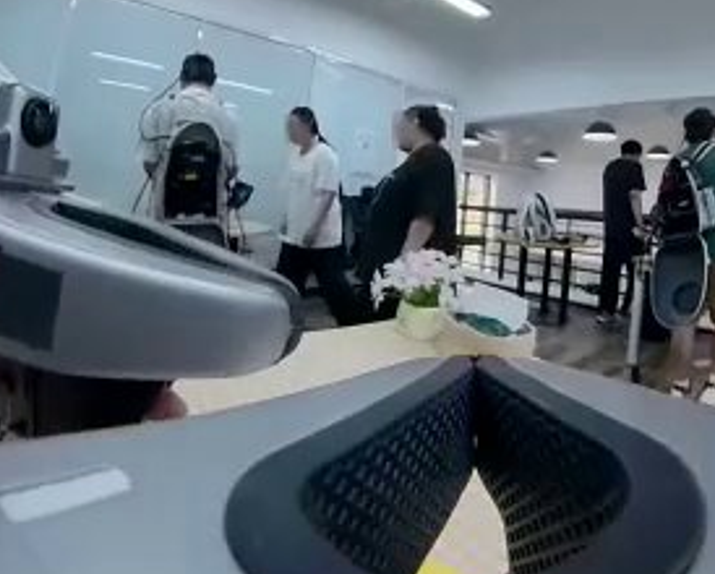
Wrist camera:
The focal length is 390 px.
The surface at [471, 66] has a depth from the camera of 168in.
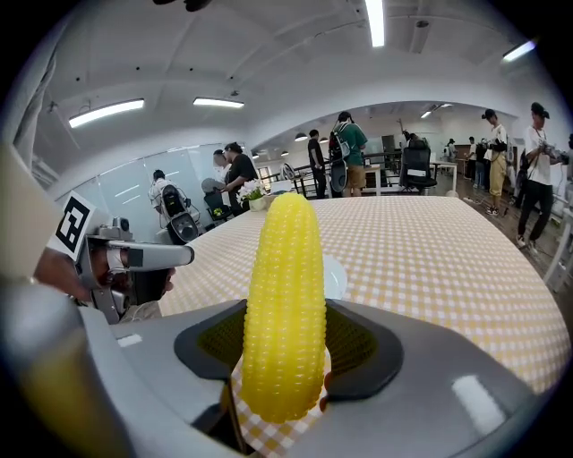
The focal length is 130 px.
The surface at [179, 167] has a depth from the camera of 97in.
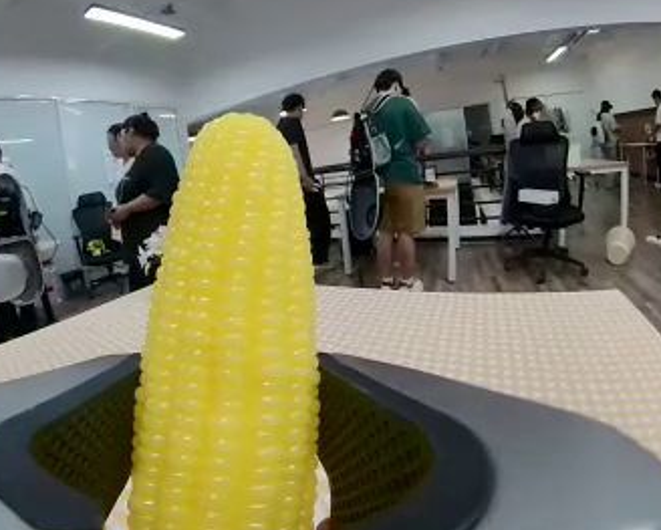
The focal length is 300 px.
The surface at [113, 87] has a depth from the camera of 108in.
